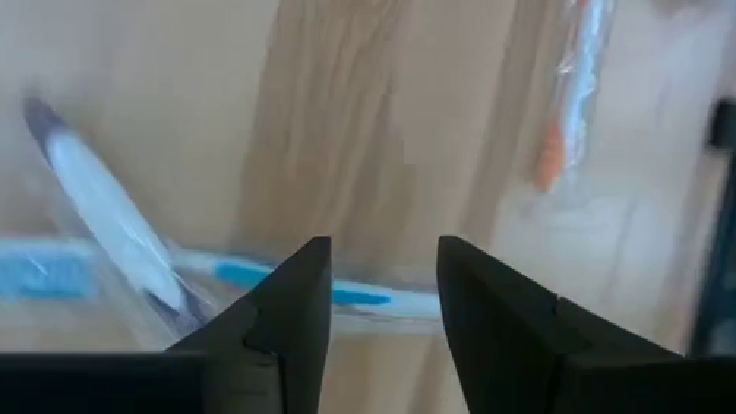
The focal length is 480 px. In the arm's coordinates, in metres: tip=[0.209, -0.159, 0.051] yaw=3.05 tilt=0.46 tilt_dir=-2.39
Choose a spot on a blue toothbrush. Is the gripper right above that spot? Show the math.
Blue toothbrush: pixel (230, 274)
Going straight down, the gripper lands at: (318, 224)
Offset right in the image ≈ -0.032 m
Offset up in the image ≈ -0.016 m
Image right, in the arm's axes = (cos(yaw), sin(yaw)) = (cos(3.05), sin(3.05)) = (-0.996, 0.091)
Image up, in the arm's axes = (-sin(yaw), cos(yaw)) = (-0.091, -0.996)
Move = offset right · image right + offset up · image up = -0.032 · (-0.996, 0.091) + (-0.016) · (-0.091, -0.996) = (0.033, 0.013) m
Goal = tip + move = (0.209, -0.159) + (0.033, 0.013) = (0.242, -0.146) m
Distance to move = √(0.033² + 0.013²) = 0.035 m
Lined up (within 0.02 m)? 0.035 ≥ 0.02, so no
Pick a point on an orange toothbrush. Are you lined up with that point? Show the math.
Orange toothbrush: pixel (577, 73)
Going straight down, the gripper lands at: (318, 224)
Offset right in the image ≈ 0.115 m
Offset up in the image ≈ 0.061 m
Image right, in the arm's axes = (cos(yaw), sin(yaw)) = (cos(3.05), sin(3.05)) = (-0.996, 0.091)
Image up, in the arm's axes = (-sin(yaw), cos(yaw)) = (-0.091, -0.996)
Move = offset right · image right + offset up · image up = 0.115 · (-0.996, 0.091) + 0.061 · (-0.091, -0.996) = (-0.120, -0.050) m
Goal = tip + move = (0.209, -0.159) + (-0.120, -0.050) = (0.089, -0.209) m
Distance to move = √((-0.120)² + (-0.050)²) = 0.130 m
Lined up (within 0.02 m)? 0.130 ≥ 0.02, so no
